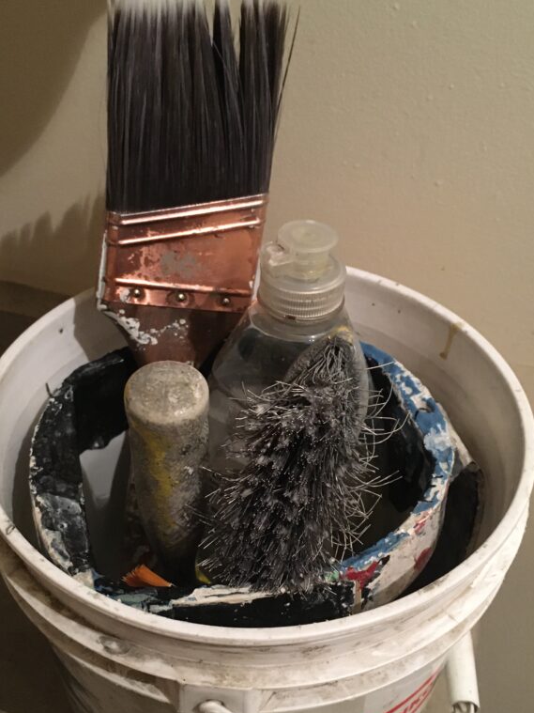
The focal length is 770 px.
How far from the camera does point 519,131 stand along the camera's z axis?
449 millimetres

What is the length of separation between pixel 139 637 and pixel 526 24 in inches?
14.3

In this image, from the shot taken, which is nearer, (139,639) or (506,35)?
(139,639)

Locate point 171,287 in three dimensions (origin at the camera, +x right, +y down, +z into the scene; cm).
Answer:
(-5, -4, 43)

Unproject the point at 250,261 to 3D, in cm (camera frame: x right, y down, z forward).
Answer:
(-1, -5, 43)

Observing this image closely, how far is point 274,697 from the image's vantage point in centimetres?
33

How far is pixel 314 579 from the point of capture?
340 mm

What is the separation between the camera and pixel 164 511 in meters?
0.40

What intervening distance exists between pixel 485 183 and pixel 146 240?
0.21 metres

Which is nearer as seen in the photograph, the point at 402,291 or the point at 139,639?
the point at 139,639

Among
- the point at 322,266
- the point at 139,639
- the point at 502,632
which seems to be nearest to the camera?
the point at 139,639

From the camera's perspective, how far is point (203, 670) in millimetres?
321

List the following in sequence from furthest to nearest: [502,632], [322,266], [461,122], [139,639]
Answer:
[502,632], [461,122], [322,266], [139,639]

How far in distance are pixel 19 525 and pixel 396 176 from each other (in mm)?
320

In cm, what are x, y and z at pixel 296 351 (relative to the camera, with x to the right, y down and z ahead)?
(2, 0, 40)

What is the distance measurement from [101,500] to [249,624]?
0.70ft

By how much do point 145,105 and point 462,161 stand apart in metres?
0.20

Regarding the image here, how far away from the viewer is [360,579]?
35 cm

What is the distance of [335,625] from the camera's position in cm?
31

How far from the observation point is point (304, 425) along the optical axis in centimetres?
32

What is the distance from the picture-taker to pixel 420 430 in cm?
42

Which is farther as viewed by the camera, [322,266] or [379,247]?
[379,247]

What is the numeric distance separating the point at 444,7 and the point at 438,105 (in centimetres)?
5
